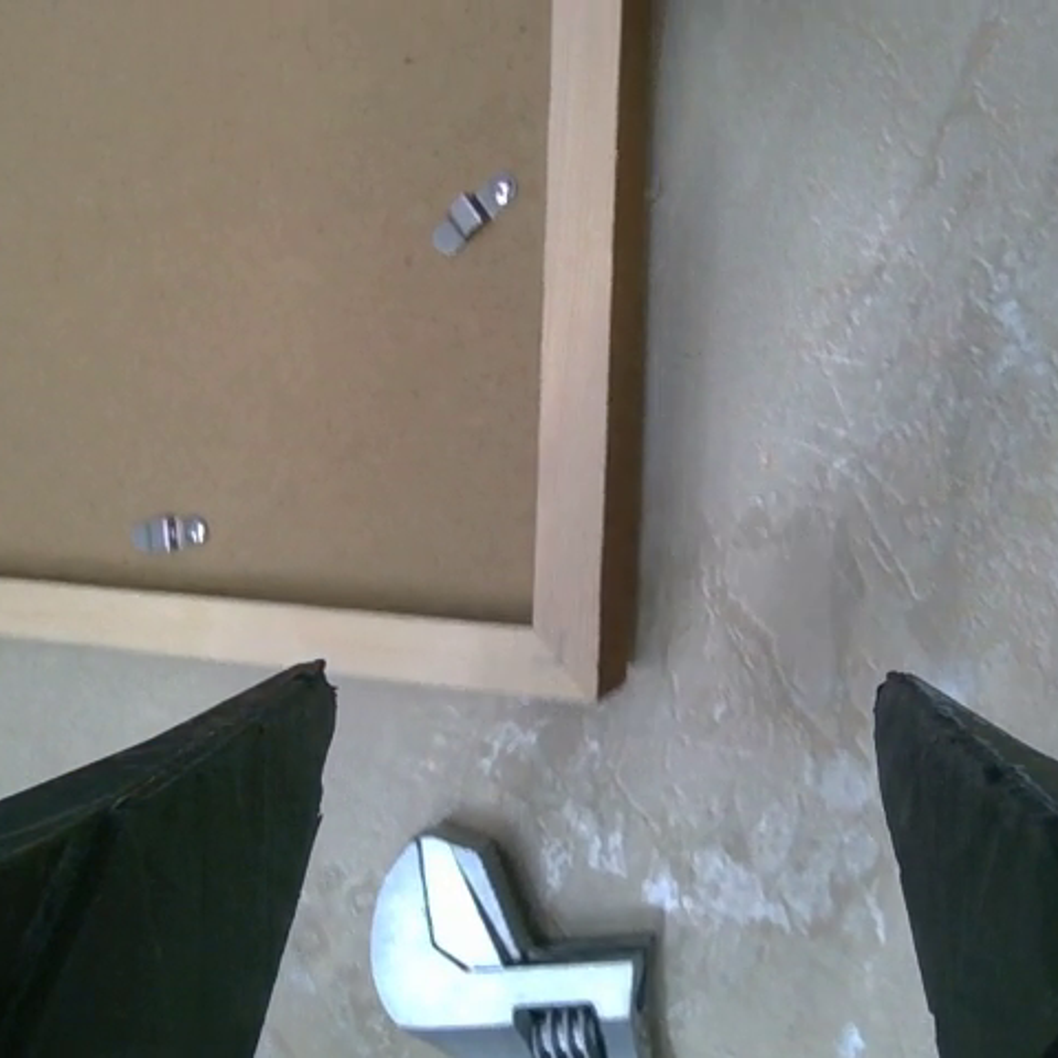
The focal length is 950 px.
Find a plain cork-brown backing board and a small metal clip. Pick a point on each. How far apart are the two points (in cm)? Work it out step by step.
Plain cork-brown backing board: at (93, 309), depth: about 25.2 cm
Small metal clip: at (474, 208), depth: about 22.2 cm
Offset across the image: about 10.9 cm
Depth offset = 25.2 - 22.2 = 3.0 cm
Total distance = sqrt(offset across the image^2 + depth offset^2) = sqrt(10.9^2 + 3.0^2) = 11.3 cm
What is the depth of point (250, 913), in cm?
11.6
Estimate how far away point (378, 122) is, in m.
0.226
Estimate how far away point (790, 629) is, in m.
0.212
